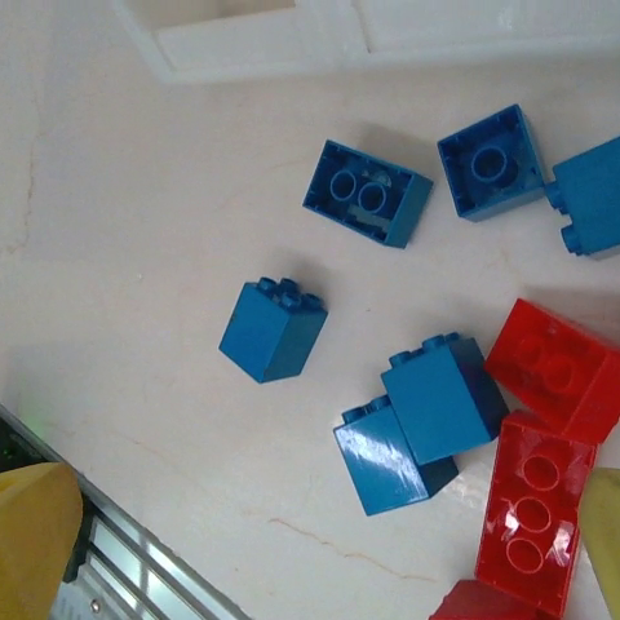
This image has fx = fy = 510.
Ignoring sideways offset, the blue brick at x=364, y=193 is ahead of the fingertips along the gripper's axis by 146 millimeters.
The gripper's remaining advance to be level with the long red lego at x=527, y=552 is 56 millimeters.
To line the gripper up with the blue brick at x=364, y=193, it should move 15 millimeters to the right and 20 millimeters up.
In this camera frame, the fingers aim at the long red lego at x=527, y=552 once they move down.
